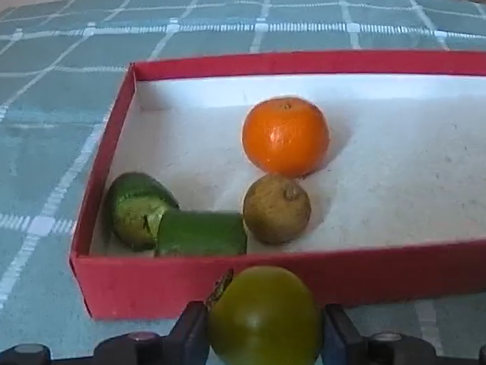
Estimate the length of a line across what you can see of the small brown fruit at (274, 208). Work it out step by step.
Real size ≈ 2.9 cm
Opposite edges: (251, 185), (300, 234)
Size in the image = √((300 − 251)² + (234 − 185)²) = 69 px
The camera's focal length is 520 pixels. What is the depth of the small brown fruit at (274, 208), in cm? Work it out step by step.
Depth = focal length × real size / size in the image = 520 × 2.9 / 69 = 21.9 cm
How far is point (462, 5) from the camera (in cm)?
59.8
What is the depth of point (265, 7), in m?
0.563
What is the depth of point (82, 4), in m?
0.613
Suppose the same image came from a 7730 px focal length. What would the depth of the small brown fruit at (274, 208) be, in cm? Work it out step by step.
Depth = focal length × real size / size in the image = 7730 × 2.9 / 69 = 324.9 cm
